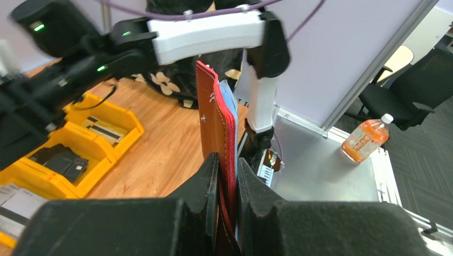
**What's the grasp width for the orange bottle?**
That'd be about 9.5 cm.

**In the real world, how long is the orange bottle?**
My estimate is 19.9 cm.

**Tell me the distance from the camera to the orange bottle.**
Somewhere near 78.7 cm.

